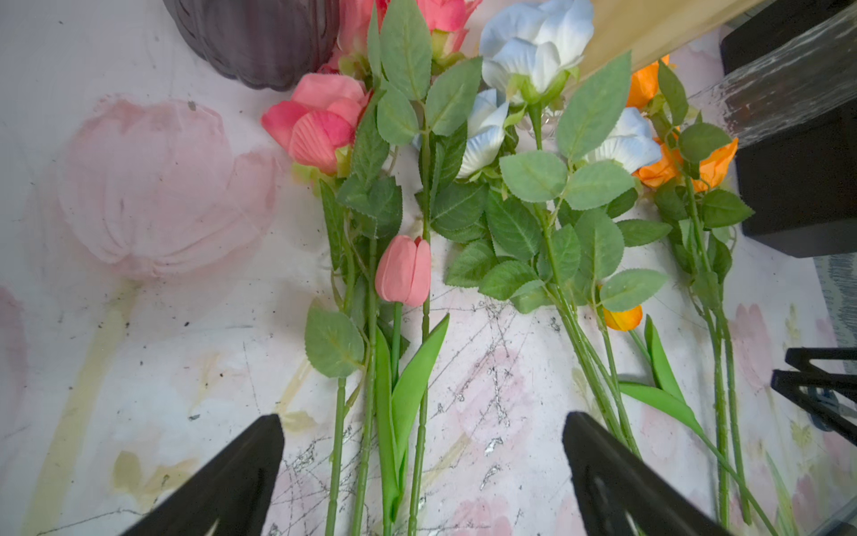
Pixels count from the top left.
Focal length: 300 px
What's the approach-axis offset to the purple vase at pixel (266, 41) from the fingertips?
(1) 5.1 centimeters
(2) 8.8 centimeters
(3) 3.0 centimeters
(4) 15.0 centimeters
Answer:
(4) 15.0 centimeters
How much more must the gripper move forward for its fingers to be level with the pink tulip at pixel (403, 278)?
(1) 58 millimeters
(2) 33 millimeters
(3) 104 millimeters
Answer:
(3) 104 millimeters
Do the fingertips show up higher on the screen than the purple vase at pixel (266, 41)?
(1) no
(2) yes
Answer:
(1) no
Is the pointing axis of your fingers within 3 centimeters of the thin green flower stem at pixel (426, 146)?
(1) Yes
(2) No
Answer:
(2) No
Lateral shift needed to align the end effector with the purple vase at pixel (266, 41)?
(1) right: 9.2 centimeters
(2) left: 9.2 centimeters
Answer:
(2) left: 9.2 centimeters
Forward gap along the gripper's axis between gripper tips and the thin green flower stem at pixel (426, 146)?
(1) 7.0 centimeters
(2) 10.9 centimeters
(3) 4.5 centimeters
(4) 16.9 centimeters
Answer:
(4) 16.9 centimeters
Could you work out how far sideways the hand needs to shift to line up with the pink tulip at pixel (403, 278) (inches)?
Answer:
left: 0.5 inches
